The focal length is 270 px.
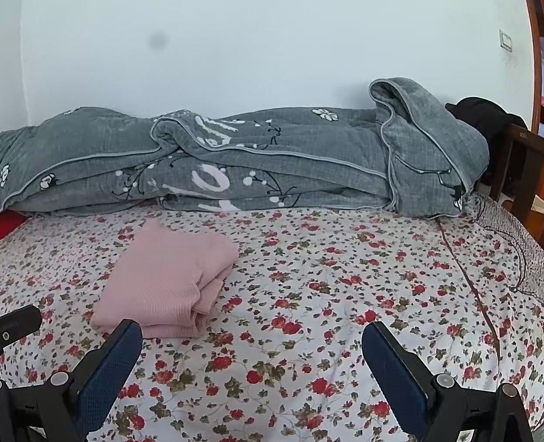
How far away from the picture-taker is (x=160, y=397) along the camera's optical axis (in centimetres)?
24.5

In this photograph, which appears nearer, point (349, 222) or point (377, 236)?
point (377, 236)

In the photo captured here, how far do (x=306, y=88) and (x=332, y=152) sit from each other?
0.377m

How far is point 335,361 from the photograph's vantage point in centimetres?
28.2

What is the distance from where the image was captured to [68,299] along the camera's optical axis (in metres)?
0.370

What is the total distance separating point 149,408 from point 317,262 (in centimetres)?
35.8

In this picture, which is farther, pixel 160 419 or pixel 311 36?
pixel 311 36

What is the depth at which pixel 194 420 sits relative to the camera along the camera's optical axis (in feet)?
0.750

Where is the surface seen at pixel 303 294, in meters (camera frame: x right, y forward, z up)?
(0.048, 0.394, -0.110)

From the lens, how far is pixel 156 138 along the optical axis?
2.207 ft

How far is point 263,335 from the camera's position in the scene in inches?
12.71

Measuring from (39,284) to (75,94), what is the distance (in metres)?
0.847

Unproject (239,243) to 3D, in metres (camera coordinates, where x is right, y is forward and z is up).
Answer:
(-0.065, 0.540, -0.046)

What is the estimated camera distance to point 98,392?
62mm

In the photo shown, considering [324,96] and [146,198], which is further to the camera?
[324,96]

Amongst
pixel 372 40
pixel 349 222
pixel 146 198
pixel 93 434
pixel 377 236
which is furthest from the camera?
pixel 372 40

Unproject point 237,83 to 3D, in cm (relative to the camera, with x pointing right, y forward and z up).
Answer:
(-11.1, 84.4, 48.3)

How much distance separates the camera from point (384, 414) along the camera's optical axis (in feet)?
0.739

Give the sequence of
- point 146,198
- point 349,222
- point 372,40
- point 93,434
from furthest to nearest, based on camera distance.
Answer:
point 372,40 → point 146,198 → point 349,222 → point 93,434

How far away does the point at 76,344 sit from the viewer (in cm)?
29.1

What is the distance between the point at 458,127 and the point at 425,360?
0.590 meters

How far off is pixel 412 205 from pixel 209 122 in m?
0.632

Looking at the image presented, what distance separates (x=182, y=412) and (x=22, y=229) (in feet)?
2.926
